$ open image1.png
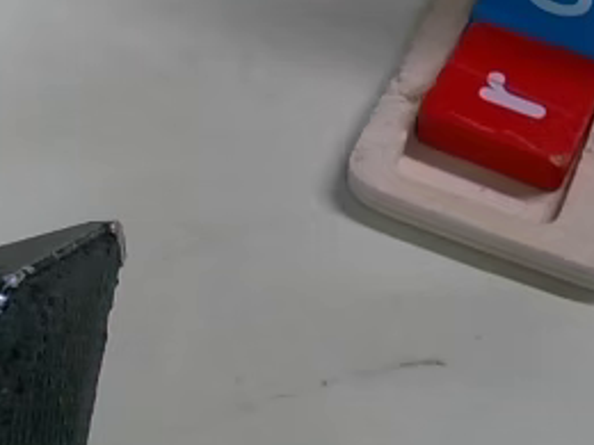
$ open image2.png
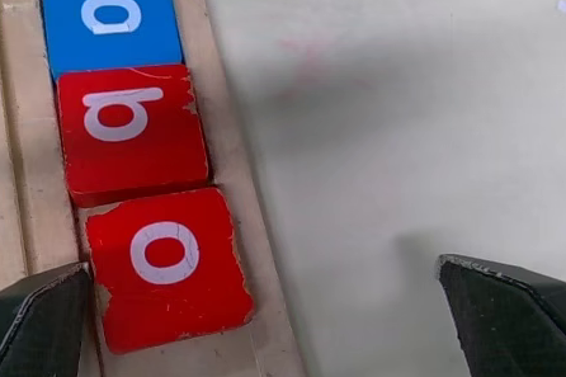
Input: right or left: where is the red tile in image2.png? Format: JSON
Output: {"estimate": "left"}
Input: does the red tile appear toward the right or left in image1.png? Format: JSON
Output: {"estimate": "right"}
